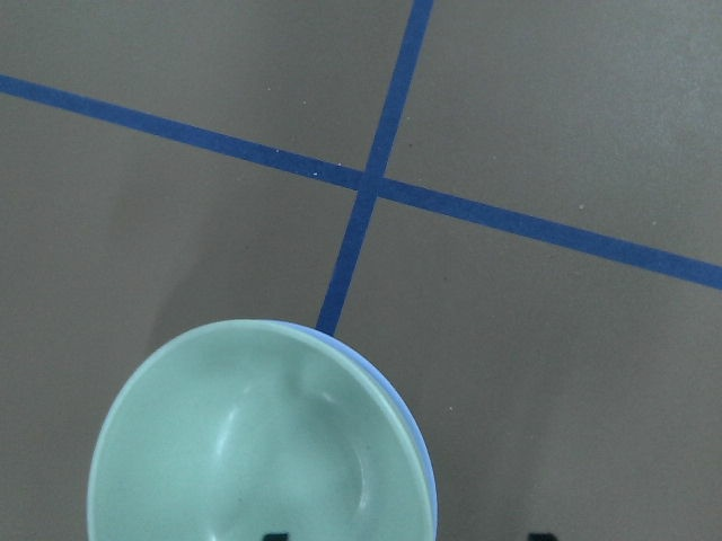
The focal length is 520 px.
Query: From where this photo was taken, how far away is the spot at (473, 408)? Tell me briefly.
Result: The camera is 24.0cm from the spot at (473, 408).
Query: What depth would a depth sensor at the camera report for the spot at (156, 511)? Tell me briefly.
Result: 21.9cm, roughly.
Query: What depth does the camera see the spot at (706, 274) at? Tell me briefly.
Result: It's about 22.9cm away.
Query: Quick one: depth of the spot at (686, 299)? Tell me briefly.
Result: 23.0cm or so.
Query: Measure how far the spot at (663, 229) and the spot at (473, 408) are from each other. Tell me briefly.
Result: They're about 11.8cm apart.
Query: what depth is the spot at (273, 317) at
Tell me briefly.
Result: Depth: 25.7cm.
